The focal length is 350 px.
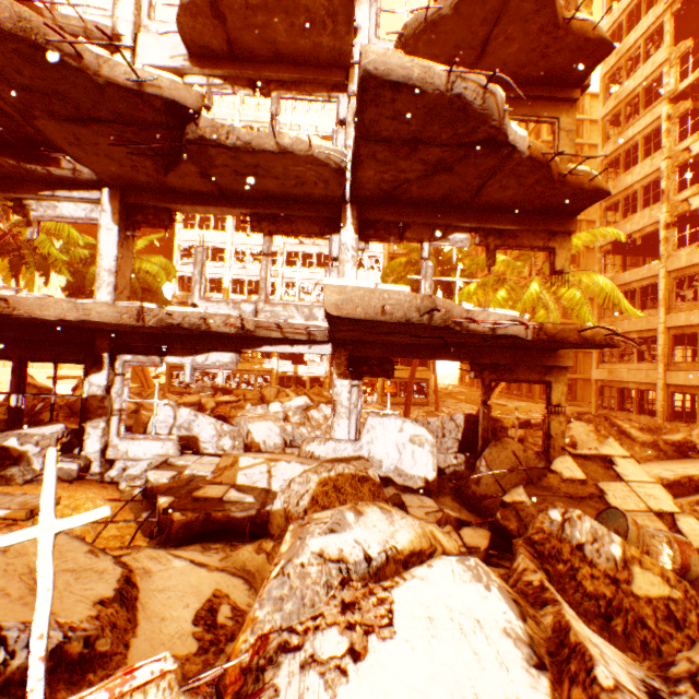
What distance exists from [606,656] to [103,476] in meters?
8.48

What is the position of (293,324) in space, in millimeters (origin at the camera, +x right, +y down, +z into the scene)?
(-1116, -488, 6934)

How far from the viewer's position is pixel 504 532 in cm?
473

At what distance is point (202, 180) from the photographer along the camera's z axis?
6.64 metres

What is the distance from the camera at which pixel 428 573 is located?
215 cm

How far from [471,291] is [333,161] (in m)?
9.12

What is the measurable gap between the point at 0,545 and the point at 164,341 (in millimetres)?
6162

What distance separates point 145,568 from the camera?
312 cm

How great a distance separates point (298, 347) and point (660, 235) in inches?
883

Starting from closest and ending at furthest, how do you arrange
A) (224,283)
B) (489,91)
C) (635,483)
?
(489,91) < (635,483) < (224,283)

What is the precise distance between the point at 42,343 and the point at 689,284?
31.8 m

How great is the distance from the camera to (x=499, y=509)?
16.1 feet

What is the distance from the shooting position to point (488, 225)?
7.67 meters

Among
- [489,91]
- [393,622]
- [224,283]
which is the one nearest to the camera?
[393,622]

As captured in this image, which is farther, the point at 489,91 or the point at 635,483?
the point at 635,483

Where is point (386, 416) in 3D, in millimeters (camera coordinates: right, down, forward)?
(710, 1303, 6777)

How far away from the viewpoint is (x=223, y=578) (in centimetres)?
333

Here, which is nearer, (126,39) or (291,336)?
(291,336)

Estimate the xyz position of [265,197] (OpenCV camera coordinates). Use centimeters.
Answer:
(-174, -317, 727)

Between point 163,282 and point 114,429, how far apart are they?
60.1 feet

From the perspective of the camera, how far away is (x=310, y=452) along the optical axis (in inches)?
292

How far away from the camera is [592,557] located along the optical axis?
111 inches

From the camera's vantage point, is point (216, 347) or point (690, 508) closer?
point (216, 347)
